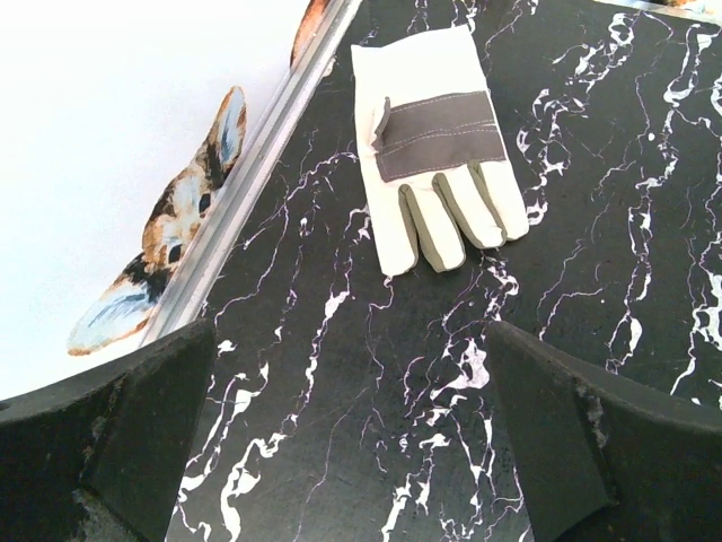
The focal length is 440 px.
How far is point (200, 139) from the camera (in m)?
0.420
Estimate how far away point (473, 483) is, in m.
0.324
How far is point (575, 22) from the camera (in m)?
0.454
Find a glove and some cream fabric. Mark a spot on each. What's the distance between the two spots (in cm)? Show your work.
Glove: pixel (437, 172), depth ≈ 39.9 cm
Cream fabric: pixel (434, 62), depth ≈ 43.2 cm
Difference across the image ≈ 11.6 cm
Depth difference = 43.2 - 39.9 = 3.3 cm
Distance = √(difference across the image² + depth difference²) = √(11.6² + 3.3²) = 12.1 cm
